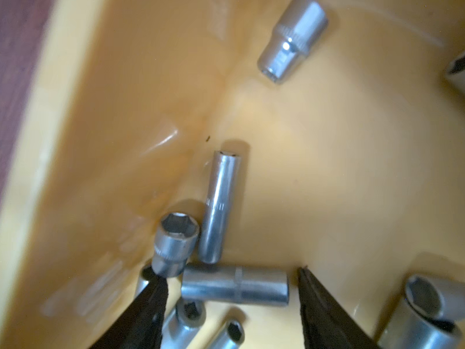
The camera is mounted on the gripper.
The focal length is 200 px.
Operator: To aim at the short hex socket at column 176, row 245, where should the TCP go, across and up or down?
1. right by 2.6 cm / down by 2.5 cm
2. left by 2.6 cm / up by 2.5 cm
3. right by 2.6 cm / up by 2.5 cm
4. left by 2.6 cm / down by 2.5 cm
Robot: 2
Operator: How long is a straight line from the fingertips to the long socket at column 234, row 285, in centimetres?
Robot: 0.8 cm.
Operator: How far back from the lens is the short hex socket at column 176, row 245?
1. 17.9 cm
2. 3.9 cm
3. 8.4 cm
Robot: 3
